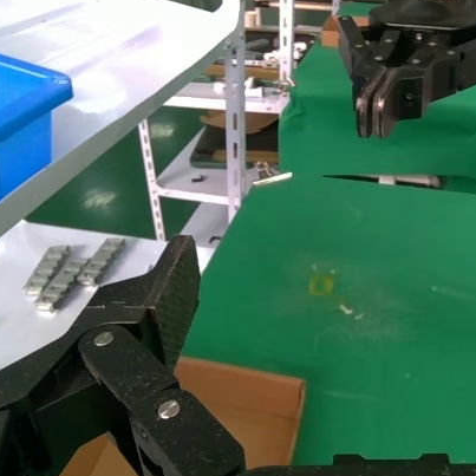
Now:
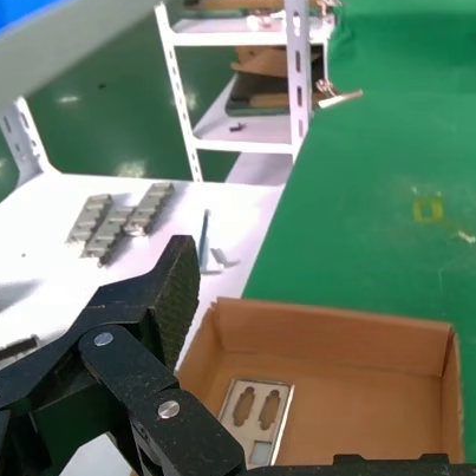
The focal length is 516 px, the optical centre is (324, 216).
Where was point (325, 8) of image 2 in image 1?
[280, 85]
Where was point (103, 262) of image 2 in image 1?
[55, 307]
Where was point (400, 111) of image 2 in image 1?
[319, 195]
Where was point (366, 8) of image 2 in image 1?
[316, 90]
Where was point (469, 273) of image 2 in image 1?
[340, 339]
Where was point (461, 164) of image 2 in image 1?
[356, 247]
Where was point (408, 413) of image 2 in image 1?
[267, 445]
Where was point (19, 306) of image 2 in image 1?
out of view
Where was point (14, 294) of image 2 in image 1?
out of view
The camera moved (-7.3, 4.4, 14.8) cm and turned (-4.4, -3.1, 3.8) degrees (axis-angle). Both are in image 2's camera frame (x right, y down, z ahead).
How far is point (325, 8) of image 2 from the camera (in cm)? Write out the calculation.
In image 1: (280, 85)
Lens distortion: small
Without the rotation = (280, 85) rotated by (4.4, 3.1, -3.8) degrees = (297, 45)
Shift in y = 45 - 8 = 37 px
Pixels from centre = 45 - 216 = -171 px
Depth = (focal length · move down - pixels from centre · move ahead) / shift = (516 · 4.4 - (-171) · 14.8) / 37 = (2270.4 - (-2530.8)) / 37 = 4801.2 / 37 = 129.8 cm
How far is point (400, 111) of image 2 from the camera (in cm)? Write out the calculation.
In image 1: (319, 195)
Lens distortion: small
Without the rotation = (319, 195) rotated by (4.4, 3.1, -3.8) degrees = (344, 155)
Shift in x = 344 - 400 = -56 px
Pixels from centre = 344 - 324 = 20 px
Depth = (focal length · move right - pixels from centre · move ahead) / shift = (516 · (-7.3) - 20 · 14.8) / (-56) = (-3766.8 - 296) / (-56) = -4062.8 / (-56) = 72.5 cm
